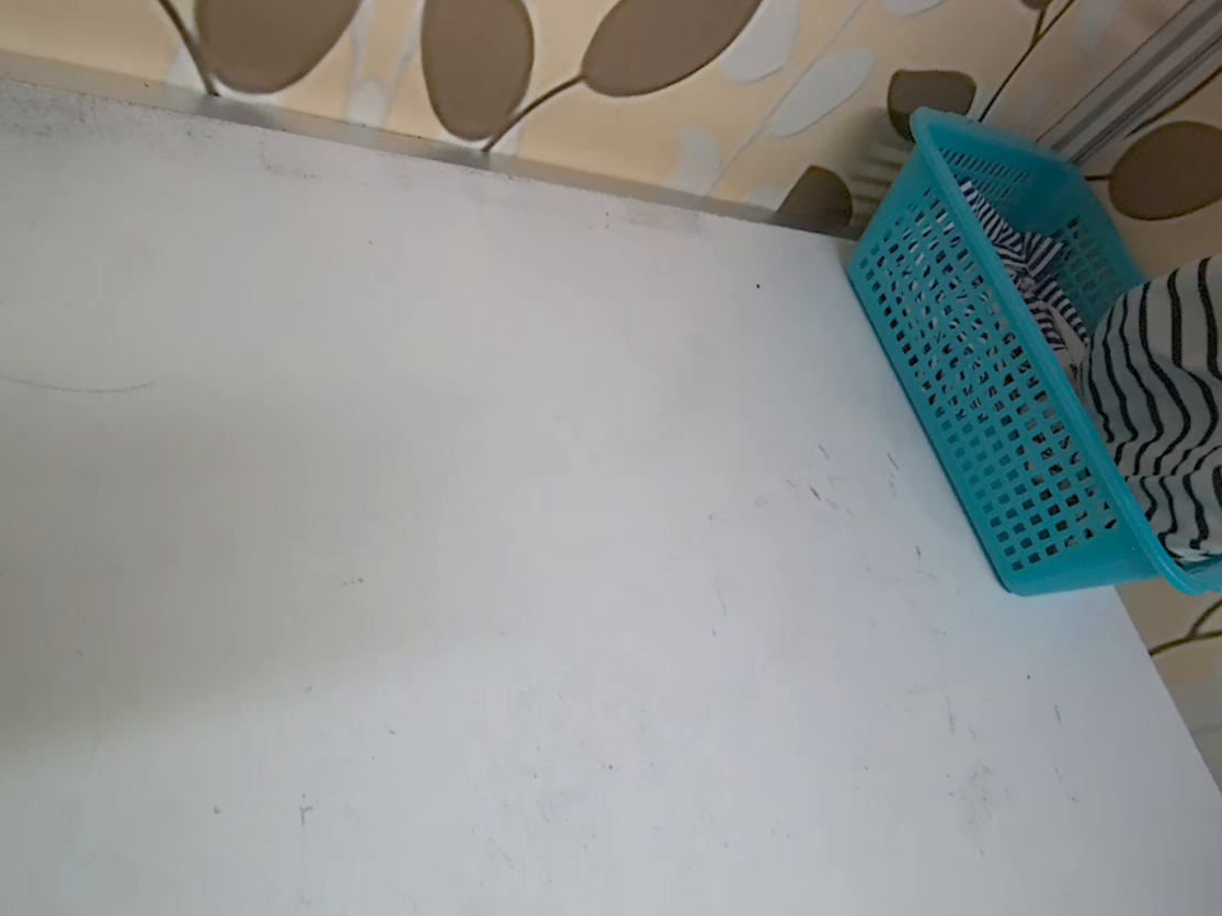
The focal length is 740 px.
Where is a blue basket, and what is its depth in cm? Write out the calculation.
Position in the image: (1053, 510)
Edges: (914, 114), (1146, 579)
Span in pixels = √((1146 − 914)² + (579 − 114)²) = 520 px
True span ≈ 32.3 cm
Distance from the camera = focal length × true span ÷ span in pixels = 740 × 32.3 ÷ 520 = 46.0 cm
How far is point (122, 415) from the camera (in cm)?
28.1
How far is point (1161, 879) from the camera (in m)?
0.483
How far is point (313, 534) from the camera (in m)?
0.300
